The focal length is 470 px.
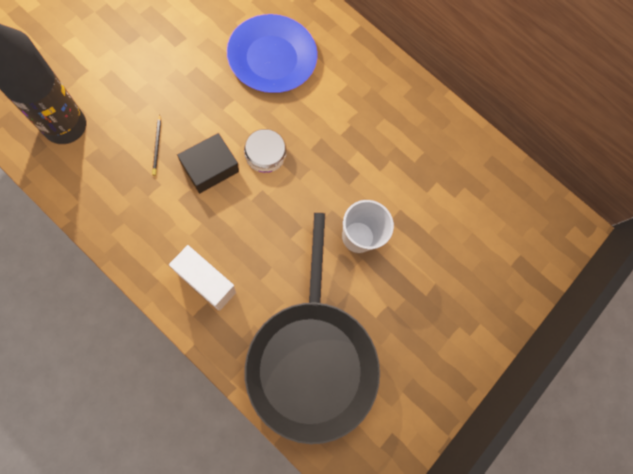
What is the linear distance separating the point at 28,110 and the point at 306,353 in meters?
0.652

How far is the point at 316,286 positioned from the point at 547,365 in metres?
0.410

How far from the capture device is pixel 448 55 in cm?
106.8

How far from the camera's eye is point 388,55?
106.7 centimetres

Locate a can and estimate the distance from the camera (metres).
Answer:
(265, 150), 0.936 metres

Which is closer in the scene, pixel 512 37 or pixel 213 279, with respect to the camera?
pixel 213 279

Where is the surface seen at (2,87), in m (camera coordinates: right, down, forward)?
(-0.502, -0.238, 0.736)

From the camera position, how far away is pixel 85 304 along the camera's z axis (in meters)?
1.530

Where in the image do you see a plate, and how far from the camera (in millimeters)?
(271, 53), 1030 millimeters

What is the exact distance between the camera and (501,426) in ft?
2.507

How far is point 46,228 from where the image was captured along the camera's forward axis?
1.578m

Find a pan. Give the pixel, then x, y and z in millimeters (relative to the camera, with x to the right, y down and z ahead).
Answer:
[312, 365], at (-8, 238, 870)

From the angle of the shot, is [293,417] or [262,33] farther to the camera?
[262,33]

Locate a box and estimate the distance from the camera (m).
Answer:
(203, 277), 0.802 m

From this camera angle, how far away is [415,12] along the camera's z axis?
104.5 centimetres

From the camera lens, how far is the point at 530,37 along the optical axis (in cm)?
89.4

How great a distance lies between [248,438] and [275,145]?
0.995 m

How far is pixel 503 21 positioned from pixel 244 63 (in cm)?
52.3

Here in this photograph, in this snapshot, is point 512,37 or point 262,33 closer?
point 512,37

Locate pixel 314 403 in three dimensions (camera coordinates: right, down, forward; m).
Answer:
(-0.005, 0.303, 0.853)

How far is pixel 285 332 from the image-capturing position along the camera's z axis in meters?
0.880
